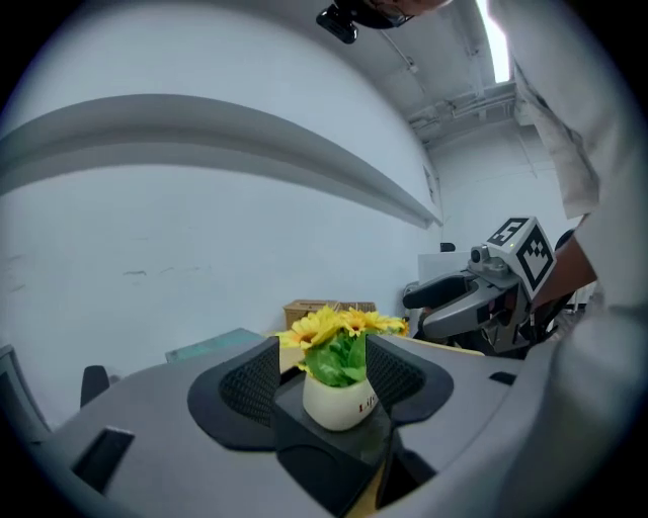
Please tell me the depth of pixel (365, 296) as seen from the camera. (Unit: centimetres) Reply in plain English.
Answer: The estimated depth of pixel (365, 296) from the camera is 86.5 centimetres.
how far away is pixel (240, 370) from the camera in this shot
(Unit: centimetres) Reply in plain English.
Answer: Seen from the camera, pixel (240, 370) lies at a depth of 5.5 centimetres.
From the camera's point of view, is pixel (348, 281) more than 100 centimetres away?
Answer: No
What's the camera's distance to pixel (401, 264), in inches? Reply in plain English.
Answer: The estimated depth of pixel (401, 264) from the camera is 47.0 inches.
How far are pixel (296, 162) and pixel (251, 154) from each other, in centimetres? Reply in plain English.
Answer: distance from pixel (296, 162) to pixel (251, 154) is roughly 19.4 centimetres
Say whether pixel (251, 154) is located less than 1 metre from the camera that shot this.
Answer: Yes
